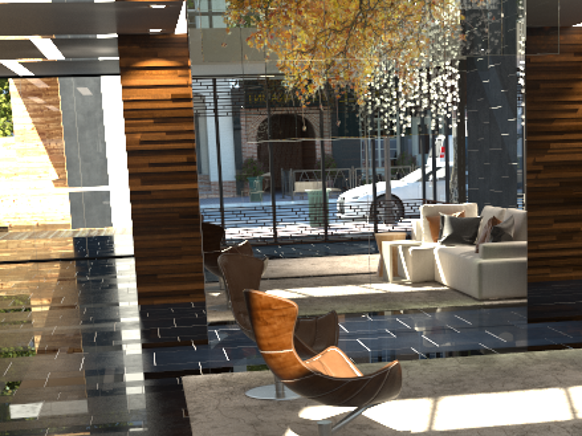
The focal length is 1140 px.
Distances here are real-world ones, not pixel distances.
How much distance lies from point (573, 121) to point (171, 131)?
4.46 m

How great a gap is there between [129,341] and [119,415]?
294cm

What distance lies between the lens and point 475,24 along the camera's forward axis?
29.1ft

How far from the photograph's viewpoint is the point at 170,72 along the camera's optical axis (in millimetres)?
12405

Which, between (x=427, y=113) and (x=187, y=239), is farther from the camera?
(x=187, y=239)

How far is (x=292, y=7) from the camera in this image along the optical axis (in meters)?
8.68

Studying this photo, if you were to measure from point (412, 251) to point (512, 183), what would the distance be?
1.04 m

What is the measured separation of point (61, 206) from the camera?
18421mm

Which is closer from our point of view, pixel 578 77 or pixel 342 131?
pixel 342 131

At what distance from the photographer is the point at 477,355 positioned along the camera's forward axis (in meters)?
8.59

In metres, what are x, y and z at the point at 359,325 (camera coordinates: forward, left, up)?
(9.81, -0.59, -0.92)

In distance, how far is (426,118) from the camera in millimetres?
8848

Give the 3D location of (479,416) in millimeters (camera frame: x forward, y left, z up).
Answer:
(6578, -1104, -1159)

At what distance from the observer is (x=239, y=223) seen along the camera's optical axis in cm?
963

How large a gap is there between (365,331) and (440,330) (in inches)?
26.1

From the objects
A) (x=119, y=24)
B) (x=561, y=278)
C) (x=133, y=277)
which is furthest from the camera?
(x=133, y=277)

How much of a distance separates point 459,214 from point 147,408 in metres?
3.72

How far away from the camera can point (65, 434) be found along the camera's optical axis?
6694 millimetres

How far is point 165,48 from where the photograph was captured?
40.6 ft

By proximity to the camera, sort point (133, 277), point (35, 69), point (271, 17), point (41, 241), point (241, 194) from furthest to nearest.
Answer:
point (41, 241) → point (35, 69) → point (133, 277) → point (241, 194) → point (271, 17)

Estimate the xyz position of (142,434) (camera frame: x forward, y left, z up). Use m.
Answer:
(6.60, 0.87, -1.25)

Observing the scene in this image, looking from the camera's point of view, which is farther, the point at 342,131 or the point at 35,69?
the point at 35,69

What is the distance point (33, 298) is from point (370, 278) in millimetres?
5172
